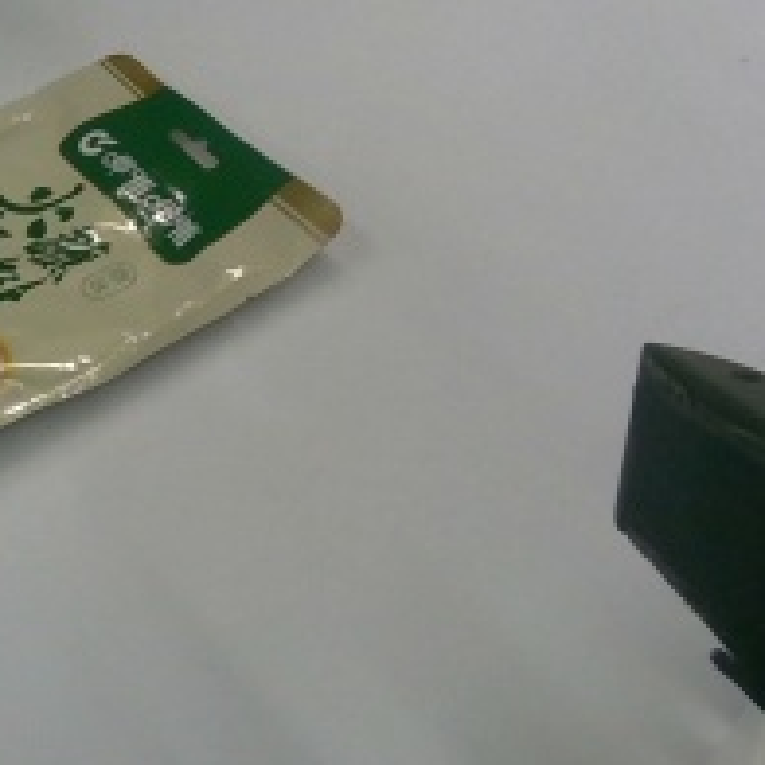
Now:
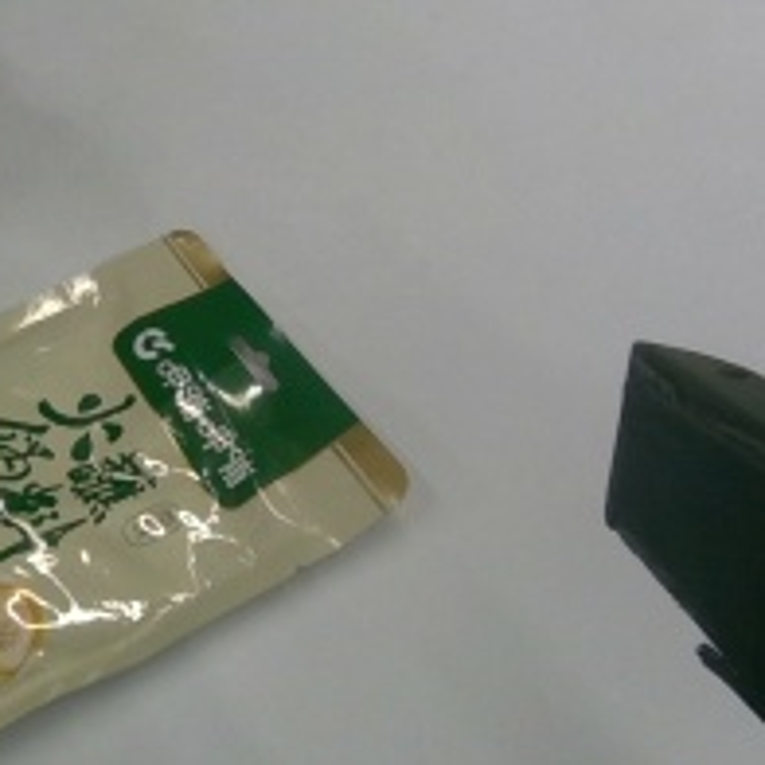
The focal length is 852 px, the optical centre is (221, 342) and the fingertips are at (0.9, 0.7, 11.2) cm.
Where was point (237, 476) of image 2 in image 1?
[185, 237]
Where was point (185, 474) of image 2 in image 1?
[135, 240]
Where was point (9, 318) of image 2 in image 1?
out of view
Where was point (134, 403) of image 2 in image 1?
[83, 190]
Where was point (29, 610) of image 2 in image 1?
out of view
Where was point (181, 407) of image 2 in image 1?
[127, 189]
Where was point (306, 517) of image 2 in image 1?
[251, 259]
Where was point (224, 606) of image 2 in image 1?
[181, 333]
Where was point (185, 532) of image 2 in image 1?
[138, 285]
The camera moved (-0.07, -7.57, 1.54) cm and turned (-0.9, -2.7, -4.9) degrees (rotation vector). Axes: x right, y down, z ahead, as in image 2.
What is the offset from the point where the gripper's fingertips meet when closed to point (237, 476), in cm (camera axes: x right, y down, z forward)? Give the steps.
Match in image 1: (185, 237)
Lens distortion: small
With the camera's turn undone = (185, 237) rotated by (0.9, 2.7, 4.9) degrees = (235, 222)
Parallax in y = 222 − 476 = -254 px
Pixels from centre = 222 − 342 = -120 px
Depth = (focal length × move down − pixels from centre × move ahead) / parallax = (852 × (-7.57) − (-120) × 1.54) / (-254) = (-6449.64 − (-184.8)) / (-254) = -6264.84 / (-254) = 24.7 cm
Right of the camera = (x − centre x) × depth / focal length = (237 − 221) × 24.7 / 852 = 0.5 cm
Down from the camera = (y − centre y) × depth / focal length = (476 − 342) × 24.7 / 852 = 3.9 cm
From the fingertips = (right, down, depth) − fingertips = (0.5, 3.9, 24.7) − (0.9, 0.7, 11.2) = (-0.4, 3.2, 13.5) cm
Would the fingertips close on that exact spot? no
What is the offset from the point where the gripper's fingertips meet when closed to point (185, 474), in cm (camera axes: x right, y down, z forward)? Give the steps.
Match in image 1: (135, 240)
Lens distortion: small
With the camera's turn undone = (135, 240) rotated by (0.9, 2.7, 4.9) degrees = (185, 222)
Parallax in y = 222 − 474 = -252 px
Pixels from centre = 222 − 342 = -120 px
Depth = (focal length × move down − pixels from centre × move ahead) / parallax = (852 × (-7.57) − (-120) × 1.54) / (-252) = (-6449.64 − (-184.8)) / (-252) = -6264.84 / (-252) = 24.9 cm
Right of the camera = (x − centre x) × depth / focal length = (185 − 221) × 24.9 / 852 = -1.1 cm
Down from the camera = (y − centre y) × depth / focal length = (474 − 342) × 24.9 / 852 = 3.9 cm
From the fingertips = (right, down, depth) − fingertips = (-1.1, 3.9, 24.9) − (0.9, 0.7, 11.2) = (-2.0, 3.2, 13.7) cm
Would the fingertips close on that exact spot? no
